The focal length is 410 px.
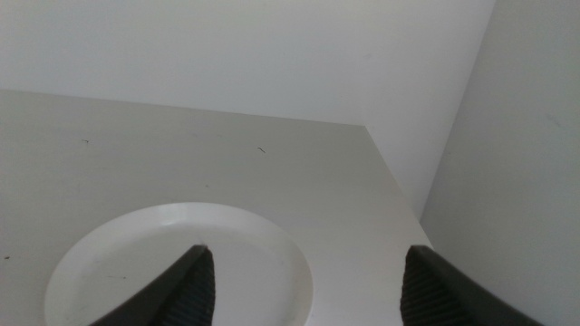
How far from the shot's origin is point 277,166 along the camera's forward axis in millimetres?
509

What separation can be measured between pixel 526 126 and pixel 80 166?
0.524m

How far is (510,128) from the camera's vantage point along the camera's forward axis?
53.4 cm

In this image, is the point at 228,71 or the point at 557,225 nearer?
the point at 557,225

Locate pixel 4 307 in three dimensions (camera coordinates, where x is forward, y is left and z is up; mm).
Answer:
(283, 198, -101)

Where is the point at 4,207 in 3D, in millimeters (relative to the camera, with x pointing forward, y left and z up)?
(372, 259, -41)

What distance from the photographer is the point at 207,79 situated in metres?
0.601

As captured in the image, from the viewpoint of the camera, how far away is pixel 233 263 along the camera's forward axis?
34.7 centimetres

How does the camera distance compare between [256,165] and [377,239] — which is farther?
[256,165]

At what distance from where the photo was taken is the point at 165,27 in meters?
0.560

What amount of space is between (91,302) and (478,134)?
1.773 feet

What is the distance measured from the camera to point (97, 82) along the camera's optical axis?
0.593 meters

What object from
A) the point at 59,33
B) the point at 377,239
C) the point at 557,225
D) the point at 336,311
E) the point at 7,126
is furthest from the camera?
the point at 59,33

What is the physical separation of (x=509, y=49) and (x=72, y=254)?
56.0cm

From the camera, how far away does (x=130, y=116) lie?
57.2 centimetres

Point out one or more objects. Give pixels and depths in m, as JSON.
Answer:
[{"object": "white bowl", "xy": [245, 270], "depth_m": 0.341}]

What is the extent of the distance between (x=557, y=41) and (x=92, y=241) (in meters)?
0.520

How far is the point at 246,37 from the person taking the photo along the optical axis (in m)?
0.575
